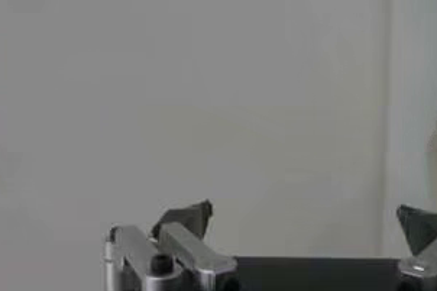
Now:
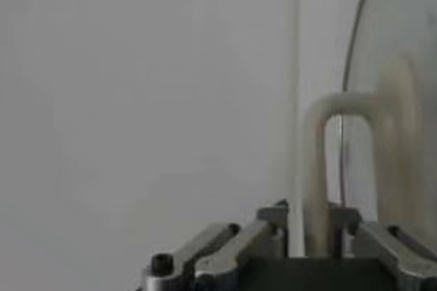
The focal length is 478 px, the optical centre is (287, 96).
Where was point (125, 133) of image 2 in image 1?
[243, 154]
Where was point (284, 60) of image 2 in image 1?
[377, 96]
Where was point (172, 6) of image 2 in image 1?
[287, 50]
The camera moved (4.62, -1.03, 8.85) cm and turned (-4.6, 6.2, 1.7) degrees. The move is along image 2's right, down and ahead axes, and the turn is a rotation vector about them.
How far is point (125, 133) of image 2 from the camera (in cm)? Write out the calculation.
Match in image 1: (243, 154)
Lens distortion: small
Without the rotation = (243, 154) rotated by (4.6, -6.2, -1.7) degrees = (192, 118)
Shift in x = 192 − 125 = 67 px
Pixels from centre = 192 − 287 = -95 px
Depth = (focal length × move right − pixels from centre × move ahead) ÷ shift = (478 × 4.62 − (-95) × 8.85) ÷ 67 = (2208.36 − (-840.75)) ÷ 67 = 3049.11 ÷ 67 = 45.5 cm
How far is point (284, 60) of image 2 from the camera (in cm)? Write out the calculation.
Match in image 1: (377, 96)
Lens distortion: small
Without the rotation = (377, 96) rotated by (4.6, -6.2, -1.7) degrees = (324, 56)
Shift in x = 324 − 284 = 40 px
Pixels from centre = 324 − 287 = 37 px
Depth = (focal length × move right − pixels from centre × move ahead) ÷ shift = (478 × 4.62 − 37 × 8.85) ÷ 40 = (2208.36 − 327.45) ÷ 40 = 1880.91 ÷ 40 = 47.0 cm
